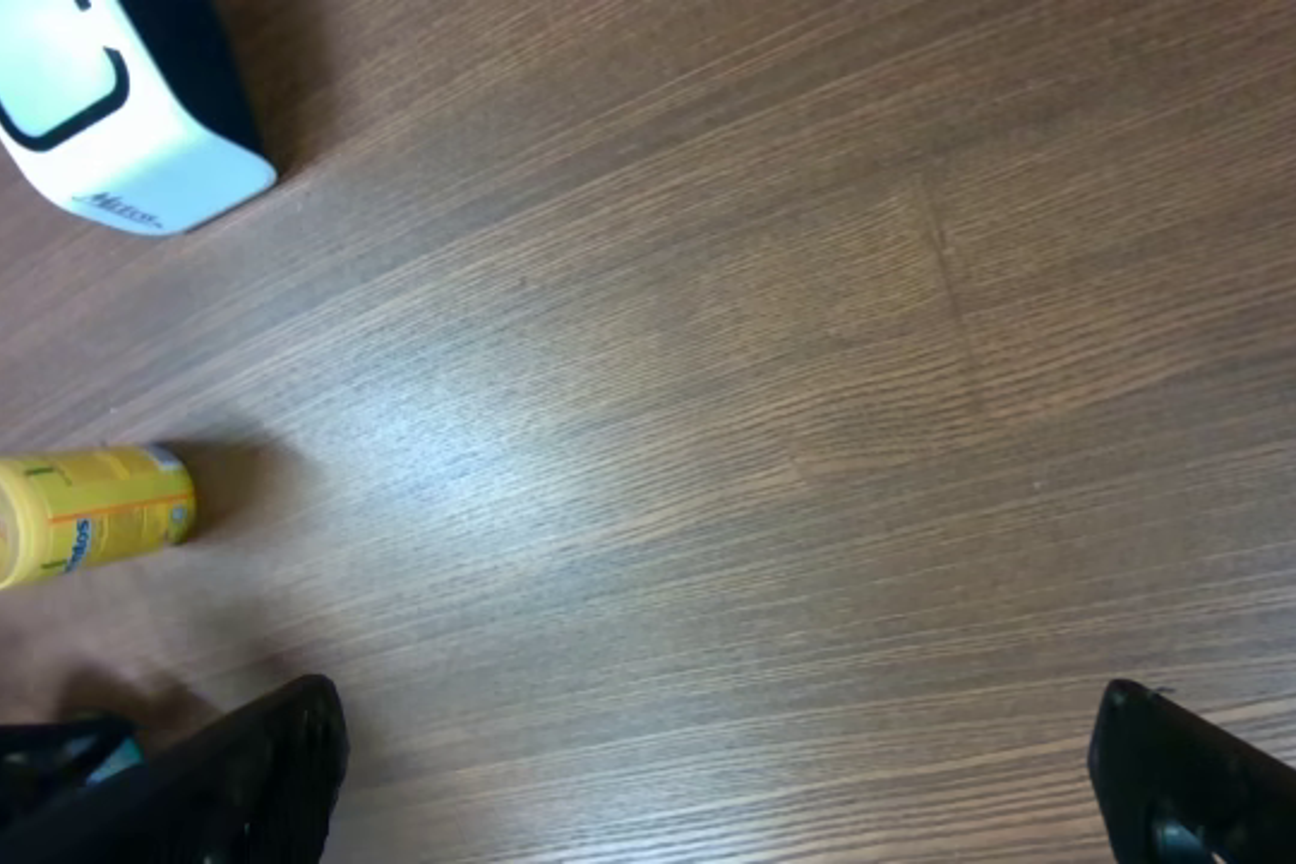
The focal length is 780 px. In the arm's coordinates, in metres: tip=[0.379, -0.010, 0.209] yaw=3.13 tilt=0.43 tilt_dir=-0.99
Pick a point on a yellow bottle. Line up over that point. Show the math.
Yellow bottle: at (61, 512)
Going straight down, the gripper lands at: (858, 480)
Offset right in the image ≈ -0.341 m
Offset up in the image ≈ -0.021 m
Image right, in the arm's axes = (cos(yaw), sin(yaw)) = (cos(3.13), sin(3.13)) = (-1.000, 0.012)
Image up, in the arm's axes = (-sin(yaw), cos(yaw)) = (-0.012, -1.000)
Move = offset right × image right + offset up × image up = -0.341 × (-1.000, 0.012) + (-0.021) × (-0.012, -1.000) = (0.341, 0.017) m
Goal = tip + move = (0.379, -0.010) + (0.341, 0.017) = (0.720, 0.007) m
Length of the move = √(0.341² + 0.017²) = 0.341 m
Lined up before moving (within 0.02 m)? 0.341 ≥ 0.02, so no
